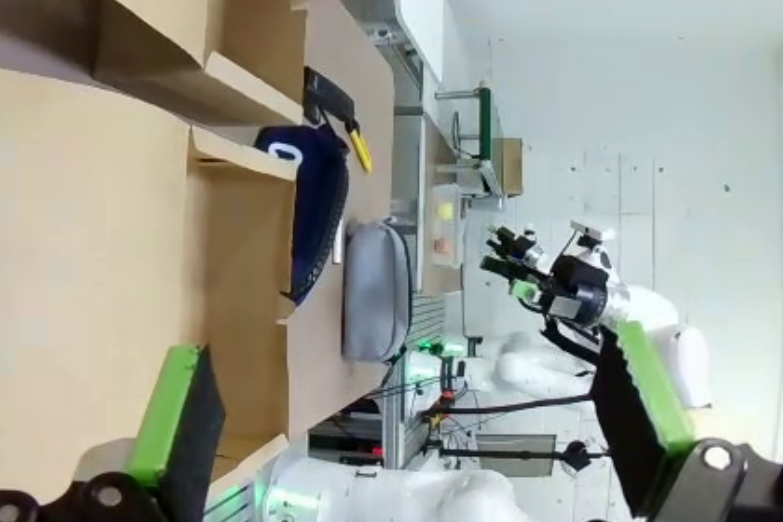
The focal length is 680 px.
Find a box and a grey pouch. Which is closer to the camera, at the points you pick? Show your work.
Box: at (79, 233), depth ≈ 29.9 cm
Grey pouch: at (377, 312), depth ≈ 99.1 cm
Comparison: 29.9 < 99.1
Answer: box
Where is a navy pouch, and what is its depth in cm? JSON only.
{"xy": [319, 153], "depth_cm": 73.7}
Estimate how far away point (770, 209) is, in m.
3.20
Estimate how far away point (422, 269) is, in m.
2.21
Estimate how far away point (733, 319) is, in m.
3.15
